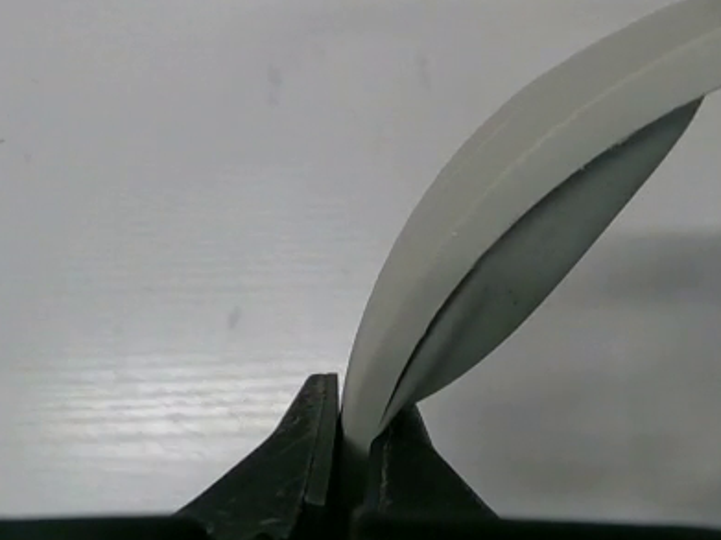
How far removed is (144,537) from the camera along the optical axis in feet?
0.113

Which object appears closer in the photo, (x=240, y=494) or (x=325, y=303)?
(x=240, y=494)

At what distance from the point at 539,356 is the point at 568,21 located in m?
0.147

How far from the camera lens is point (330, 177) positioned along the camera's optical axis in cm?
30.9

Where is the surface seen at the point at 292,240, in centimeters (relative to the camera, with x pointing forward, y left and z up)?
(30.5, 2.8, 1.2)

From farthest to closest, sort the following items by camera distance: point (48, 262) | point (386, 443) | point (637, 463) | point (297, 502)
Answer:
point (48, 262)
point (637, 463)
point (386, 443)
point (297, 502)

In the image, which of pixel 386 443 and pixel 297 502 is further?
pixel 386 443

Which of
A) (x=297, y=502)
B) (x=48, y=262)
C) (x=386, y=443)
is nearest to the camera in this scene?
(x=297, y=502)

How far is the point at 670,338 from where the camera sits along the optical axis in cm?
28.7

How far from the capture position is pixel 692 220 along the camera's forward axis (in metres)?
0.296

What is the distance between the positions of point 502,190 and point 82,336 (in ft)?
0.826

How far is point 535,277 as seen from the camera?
109 mm

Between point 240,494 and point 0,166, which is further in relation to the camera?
point 0,166

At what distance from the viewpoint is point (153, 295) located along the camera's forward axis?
30.4 centimetres

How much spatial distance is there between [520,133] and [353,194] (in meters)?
0.214

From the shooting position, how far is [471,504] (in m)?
0.081

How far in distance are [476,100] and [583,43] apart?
0.174ft

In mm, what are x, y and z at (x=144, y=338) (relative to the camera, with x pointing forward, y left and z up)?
(300, 88, -28)

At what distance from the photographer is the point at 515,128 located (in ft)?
0.322

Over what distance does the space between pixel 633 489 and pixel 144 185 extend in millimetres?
236

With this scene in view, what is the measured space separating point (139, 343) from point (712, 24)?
259 mm

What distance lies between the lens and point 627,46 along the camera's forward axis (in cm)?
9.4

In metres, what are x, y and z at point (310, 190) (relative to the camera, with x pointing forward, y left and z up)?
(0.309, 0.021, 0.033)
